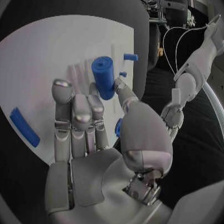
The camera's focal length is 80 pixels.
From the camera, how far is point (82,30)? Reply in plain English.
The distance between the lens and point (82,30) is 8.9 cm.

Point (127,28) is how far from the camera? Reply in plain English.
The z-distance from the camera to point (127,28) is 18.3 cm.

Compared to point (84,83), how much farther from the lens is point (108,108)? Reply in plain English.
With point (84,83) set to zero depth, point (108,108) sits at 9.5 cm.

